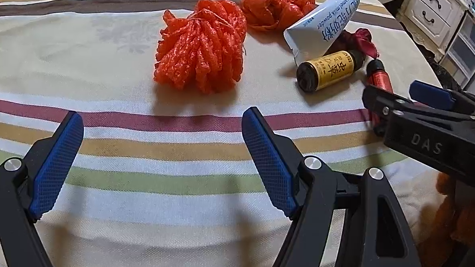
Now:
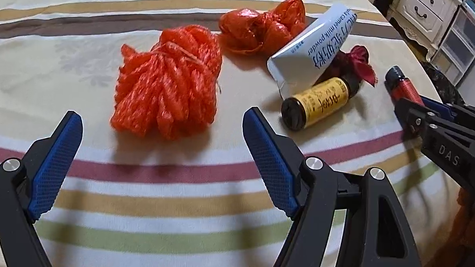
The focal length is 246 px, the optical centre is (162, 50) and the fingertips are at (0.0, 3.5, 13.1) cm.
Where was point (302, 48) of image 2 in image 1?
[313, 23]
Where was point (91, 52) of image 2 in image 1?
[126, 26]
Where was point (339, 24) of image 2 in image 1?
[344, 5]
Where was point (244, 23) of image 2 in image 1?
[262, 3]
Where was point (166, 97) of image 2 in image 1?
[204, 51]
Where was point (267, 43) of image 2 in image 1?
[282, 21]
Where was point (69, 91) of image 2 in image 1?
[106, 58]
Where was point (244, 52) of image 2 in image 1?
[263, 28]
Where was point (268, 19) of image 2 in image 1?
[282, 1]
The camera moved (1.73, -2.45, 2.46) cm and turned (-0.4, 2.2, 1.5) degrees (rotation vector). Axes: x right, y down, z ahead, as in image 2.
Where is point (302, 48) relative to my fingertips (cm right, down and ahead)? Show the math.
Match in image 1: (313, 23)
Lens distortion: too large to triangulate
Estimated depth: about 14.9 cm
Right of the camera: about 9.6 cm
Down from the camera: about -0.2 cm
Offset = (right, down, depth) - fingertips = (9.6, -0.2, 14.9) - (0.0, 3.5, 13.1) = (9.6, -3.7, 1.8) cm
Between the fingers? no
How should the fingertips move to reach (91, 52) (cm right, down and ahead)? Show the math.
Match in image 1: (126, 26)
Lens distortion: small
Corrected for the turn = (126, 26) rotated by (0.4, -2.2, -1.5) degrees = (116, 25)
Parallax in y = 25 - 52 = -27 px
Pixels from centre = 25 - 50 = -25 px
Depth = (focal length * move down - pixels from centre * move ahead) / parallax = (246 * (-2.45) - (-25) * 2.46) / (-27) = (-602.7 - (-61.5)) / (-27) = -541.2 / (-27) = 20.0 cm
Right of the camera: about -6.0 cm
Down from the camera: about 0.2 cm
Offset = (right, down, depth) - fingertips = (-6.0, 0.2, 20.0) - (0.0, 3.5, 13.1) = (-6.0, -3.3, 6.9) cm
Between the fingers? no
